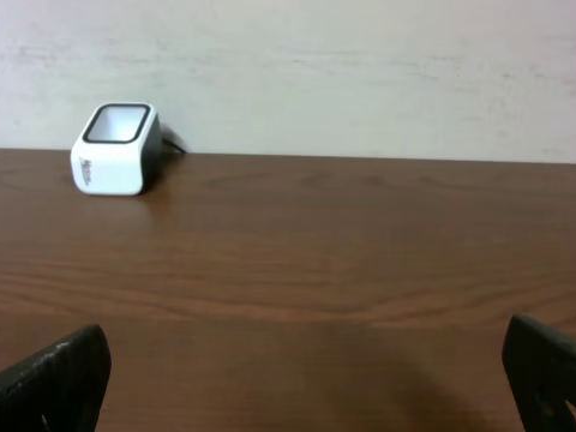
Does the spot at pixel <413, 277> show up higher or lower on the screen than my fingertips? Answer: higher
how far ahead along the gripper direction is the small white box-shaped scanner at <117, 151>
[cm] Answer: 38.1 centimeters
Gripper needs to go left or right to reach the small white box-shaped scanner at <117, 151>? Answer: left
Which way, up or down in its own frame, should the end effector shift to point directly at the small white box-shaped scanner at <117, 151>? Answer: down
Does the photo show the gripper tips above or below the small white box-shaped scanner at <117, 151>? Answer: below
